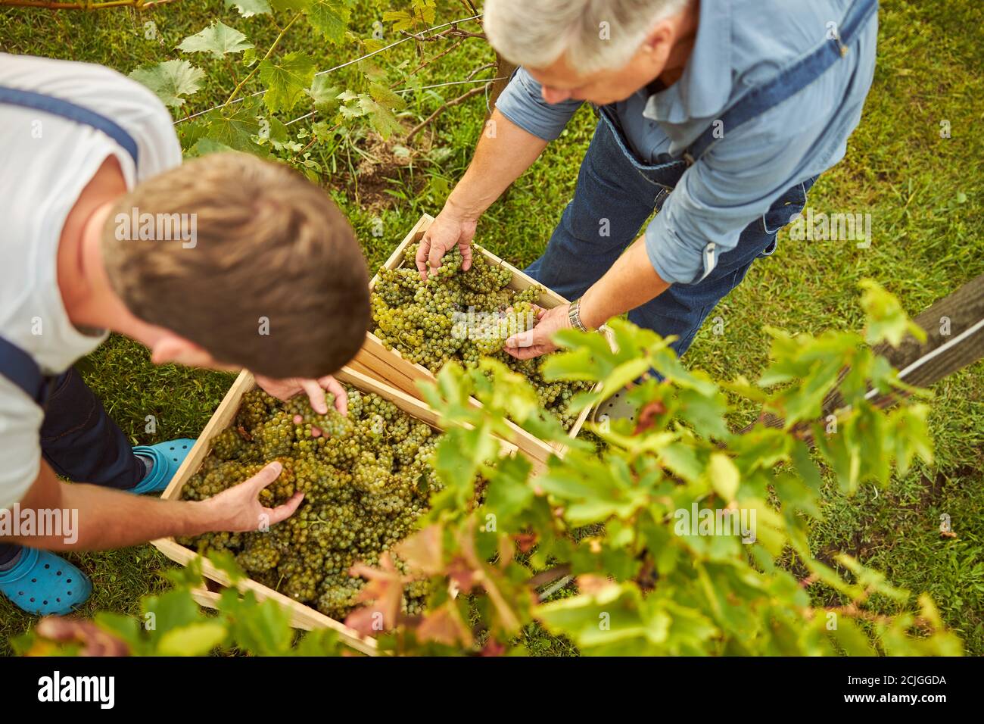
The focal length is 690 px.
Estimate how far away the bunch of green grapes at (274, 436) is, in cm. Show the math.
Opposite edges: (278, 414), (278, 458)
Actual span: about 14.3 cm
Span in pixels = 458 - 414 = 44 px
Distance = focal length * actual span / span in pixels = 690 * 14.3 / 44 = 224.2 cm
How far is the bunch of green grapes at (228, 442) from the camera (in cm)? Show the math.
Opposite edges: (216, 457), (240, 433)
Actual span: about 10.9 cm
Span in pixels = sqrt((240 - 216)^2 + (457 - 433)^2) = 34 px
Distance = focal length * actual span / span in pixels = 690 * 10.9 / 34 = 221.2 cm
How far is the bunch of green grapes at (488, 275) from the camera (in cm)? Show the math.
Opposite edges: (470, 267), (507, 287)
Actual span: about 16.3 cm
Span in pixels = sqrt((507 - 470)^2 + (287 - 267)^2) = 42 px
Distance = focal length * actual span / span in pixels = 690 * 16.3 / 42 = 267.8 cm
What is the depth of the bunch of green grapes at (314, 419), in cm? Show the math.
Opposite edges: (297, 395), (345, 434)
Actual span: about 20.1 cm
Span in pixels = sqrt((345 - 297)^2 + (434 - 395)^2) = 62 px
Distance = focal length * actual span / span in pixels = 690 * 20.1 / 62 = 223.7 cm
